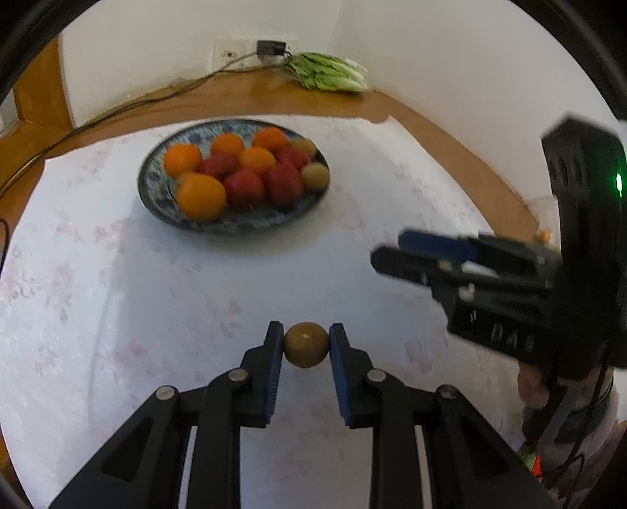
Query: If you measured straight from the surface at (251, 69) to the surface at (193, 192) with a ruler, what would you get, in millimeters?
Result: About 546 millimeters, straight-line.
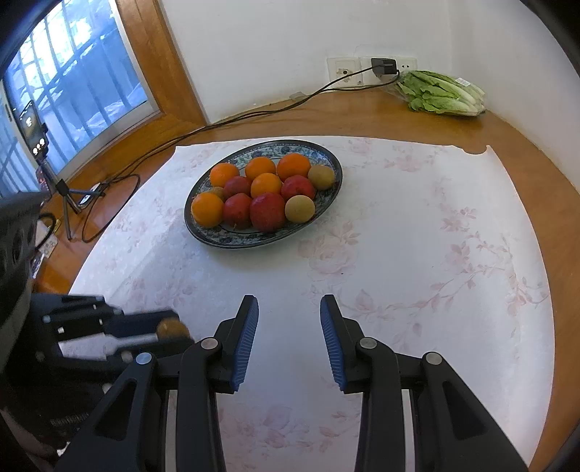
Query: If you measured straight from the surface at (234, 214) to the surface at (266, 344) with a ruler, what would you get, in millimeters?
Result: About 113 millimeters, straight-line.
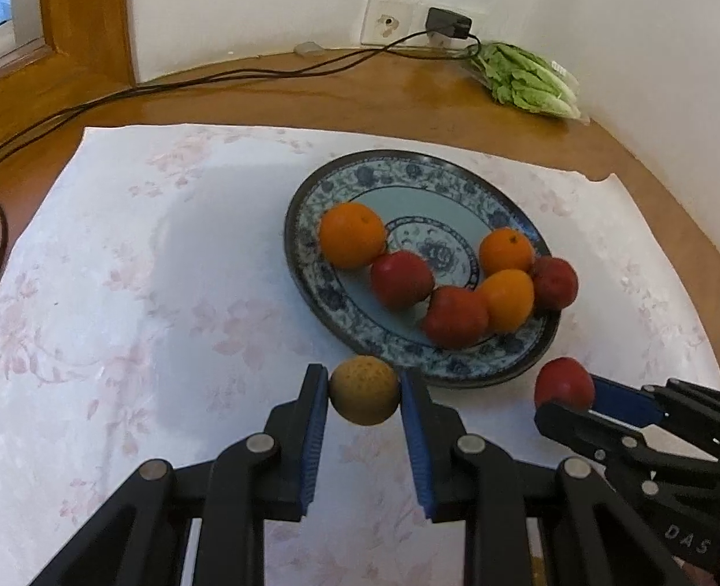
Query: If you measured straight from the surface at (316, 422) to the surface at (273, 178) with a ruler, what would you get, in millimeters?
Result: About 191 millimeters, straight-line.
